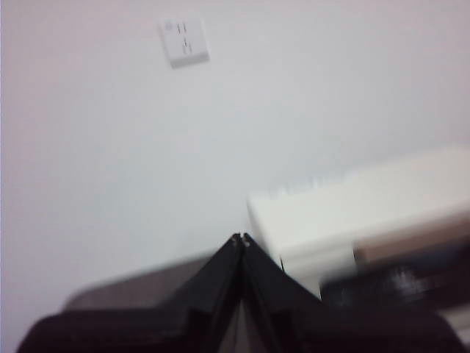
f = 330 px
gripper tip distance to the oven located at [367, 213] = 29 cm
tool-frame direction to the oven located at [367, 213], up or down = down
